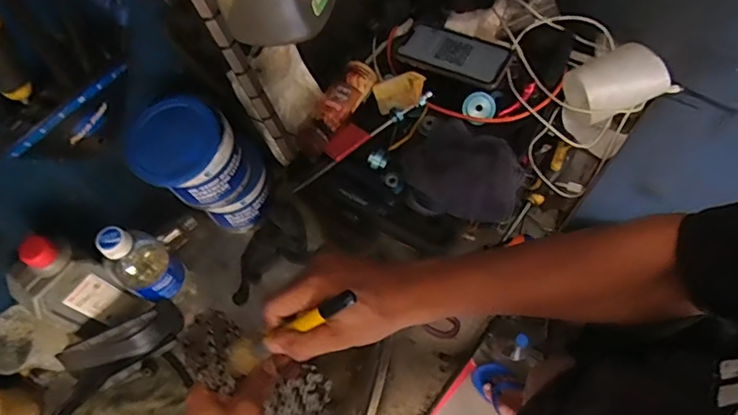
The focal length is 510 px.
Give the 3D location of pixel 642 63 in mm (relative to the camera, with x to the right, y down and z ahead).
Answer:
(353, -186, 658)

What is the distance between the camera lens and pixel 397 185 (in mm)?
640

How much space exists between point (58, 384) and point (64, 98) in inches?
15.35

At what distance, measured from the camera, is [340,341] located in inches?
16.65

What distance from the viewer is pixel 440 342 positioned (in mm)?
601

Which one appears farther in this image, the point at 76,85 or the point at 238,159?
the point at 238,159

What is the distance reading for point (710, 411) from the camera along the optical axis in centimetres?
25.2

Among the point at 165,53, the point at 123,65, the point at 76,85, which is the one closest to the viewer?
the point at 76,85

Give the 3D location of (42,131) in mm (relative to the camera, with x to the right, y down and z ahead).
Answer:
(-284, -66, 444)

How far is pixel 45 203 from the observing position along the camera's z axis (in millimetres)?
543

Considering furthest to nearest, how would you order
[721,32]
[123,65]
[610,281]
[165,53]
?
[721,32]
[165,53]
[123,65]
[610,281]

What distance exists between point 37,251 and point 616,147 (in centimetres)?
70.7

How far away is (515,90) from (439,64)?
10.6 centimetres

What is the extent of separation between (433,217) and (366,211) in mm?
87

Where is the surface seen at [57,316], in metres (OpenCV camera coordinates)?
(-0.336, 0.117, 0.551)

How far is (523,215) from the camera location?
668 mm

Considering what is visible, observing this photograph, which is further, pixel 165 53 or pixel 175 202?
pixel 175 202

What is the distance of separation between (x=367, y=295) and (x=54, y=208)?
37.2cm

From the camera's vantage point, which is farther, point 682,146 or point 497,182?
point 682,146

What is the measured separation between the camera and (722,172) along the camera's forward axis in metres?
0.79

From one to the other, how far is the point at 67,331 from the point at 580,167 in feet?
2.21

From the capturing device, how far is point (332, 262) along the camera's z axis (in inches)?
16.88

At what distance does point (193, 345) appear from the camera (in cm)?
45.3
